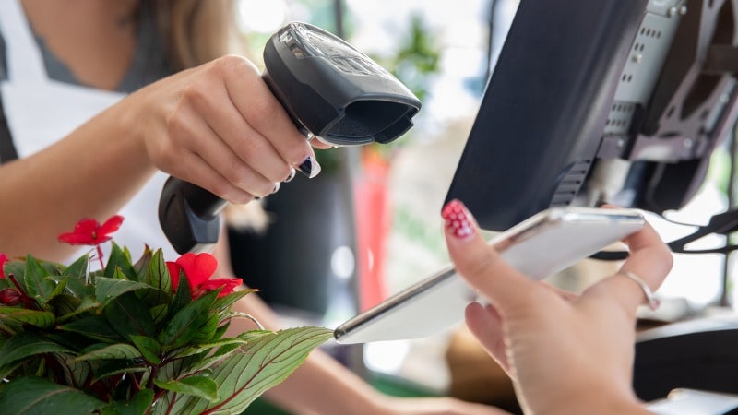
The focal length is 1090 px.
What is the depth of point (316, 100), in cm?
48.0
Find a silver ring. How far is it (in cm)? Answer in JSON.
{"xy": [644, 288], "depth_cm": 45.7}
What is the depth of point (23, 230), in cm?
64.8
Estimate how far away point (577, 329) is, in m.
0.425
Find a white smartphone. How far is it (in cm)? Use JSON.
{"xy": [517, 248], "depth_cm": 43.0}
